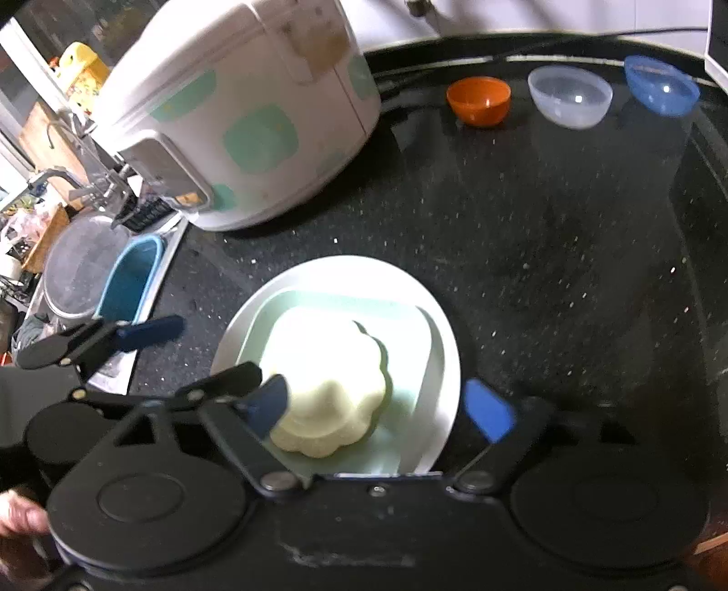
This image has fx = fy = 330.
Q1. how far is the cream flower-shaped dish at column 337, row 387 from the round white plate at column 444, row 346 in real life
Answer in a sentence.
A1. I'd say 71 mm.

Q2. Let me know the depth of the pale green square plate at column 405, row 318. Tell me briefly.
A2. Looks like 214 mm.

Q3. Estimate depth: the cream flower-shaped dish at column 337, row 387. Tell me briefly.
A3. Roughly 209 mm.

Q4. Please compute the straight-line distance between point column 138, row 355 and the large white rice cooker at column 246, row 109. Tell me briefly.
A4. About 289 mm apart.

